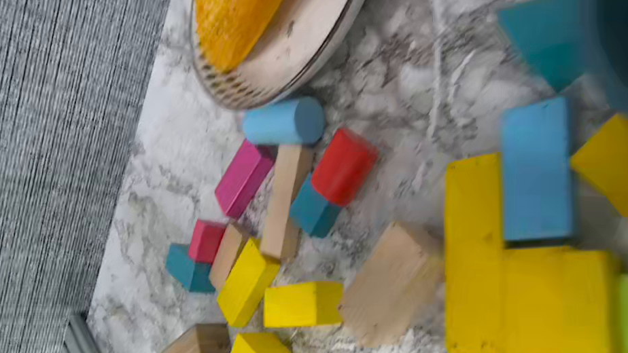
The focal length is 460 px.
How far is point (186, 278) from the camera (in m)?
0.39
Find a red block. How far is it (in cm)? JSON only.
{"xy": [347, 163], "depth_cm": 27.4}
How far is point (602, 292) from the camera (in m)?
0.17
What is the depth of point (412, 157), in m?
0.27
